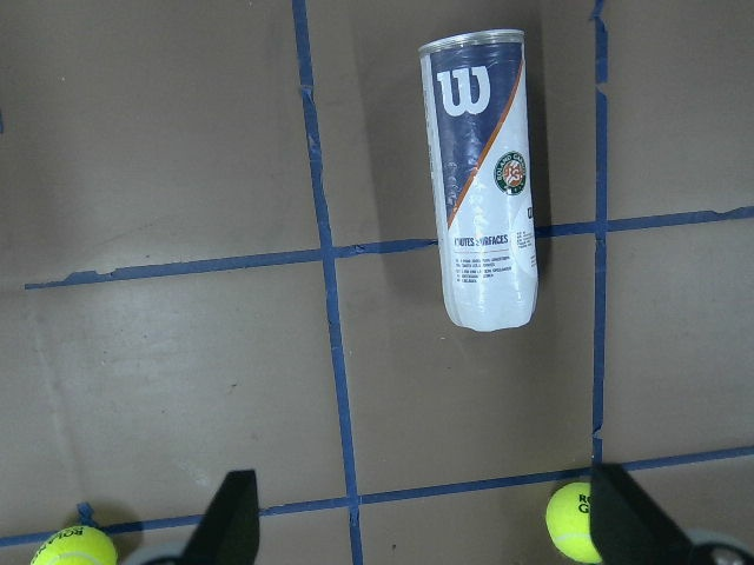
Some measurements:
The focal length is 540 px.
* **true length of the can (cm):** 21.2
* **required jaw opening for the can (cm):** 7.0
